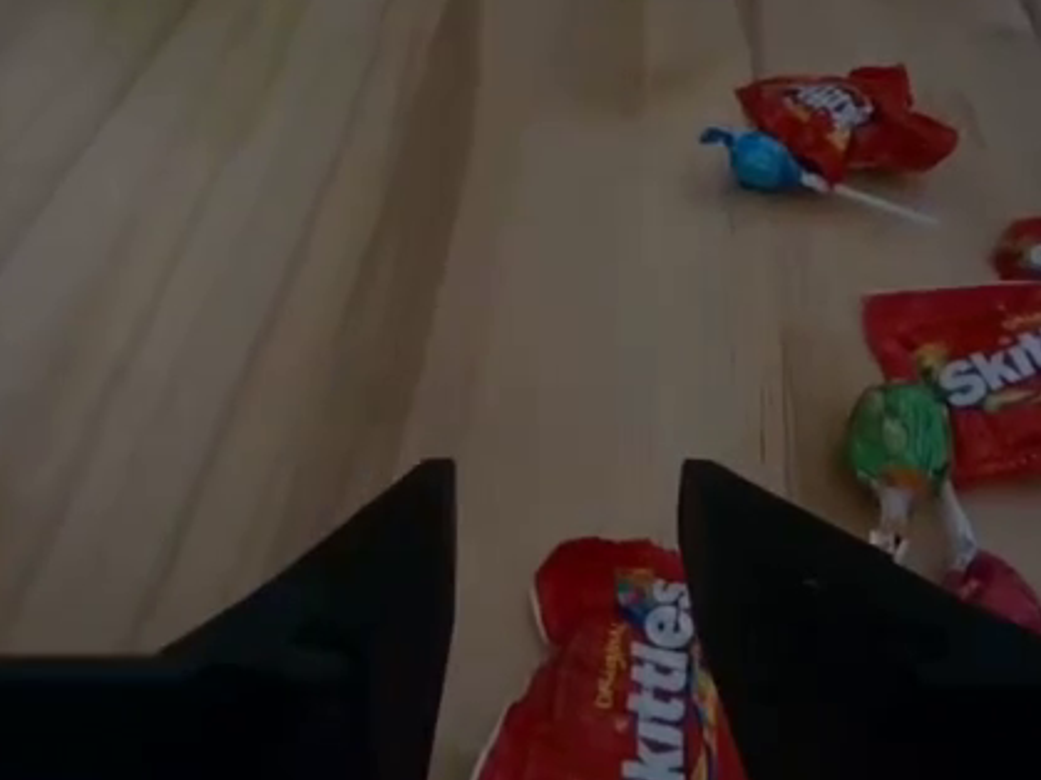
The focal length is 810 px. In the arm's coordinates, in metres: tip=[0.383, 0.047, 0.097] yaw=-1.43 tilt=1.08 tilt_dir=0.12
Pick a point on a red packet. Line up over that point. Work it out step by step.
Red packet: at (612, 679)
Going straight down, the gripper lands at: (540, 717)
Offset right in the picture ≈ 0.015 m
Offset up in the picture ≈ 0.007 m
Picture right, in the arm's axes = (cos(yaw), sin(yaw)) = (cos(-1.43), sin(-1.43)) = (0.140, -0.990)
Picture up, in the arm's axes = (-sin(yaw), cos(yaw)) = (0.990, 0.140)
Move = offset right · picture right + offset up · picture up = 0.015 · (0.140, -0.990) + 0.007 · (0.990, 0.140) = (0.009, -0.014) m
New position = tip + move = (0.383, 0.047) + (0.009, -0.014) = (0.392, 0.033) m
Distance to move = √(0.009² + (-0.014)²) = 0.017 m
Lined up already (within 0.02 m)? 0.017 < 0.02, so yes
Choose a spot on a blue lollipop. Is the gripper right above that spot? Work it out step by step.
Blue lollipop: at (761, 162)
Going straight down, the gripper lands at: (540, 717)
Offset right in the picture ≈ 0.085 m
Offset up in the picture ≈ 0.190 m
Picture right, in the arm's axes = (cos(yaw), sin(yaw)) = (cos(-1.43), sin(-1.43)) = (0.140, -0.990)
Picture up, in the arm's axes = (-sin(yaw), cos(yaw)) = (0.990, 0.140)
Move = offset right · picture right + offset up · picture up = 0.085 · (0.140, -0.990) + 0.190 · (0.990, 0.140) = (0.200, -0.058) m
New position = tip + move = (0.383, 0.047) + (0.200, -0.058) = (0.583, -0.011) m
Distance to move = √(0.200² + (-0.058)²) = 0.208 m
Lined up (within 0.02 m)? 0.208 ≥ 0.02, so no
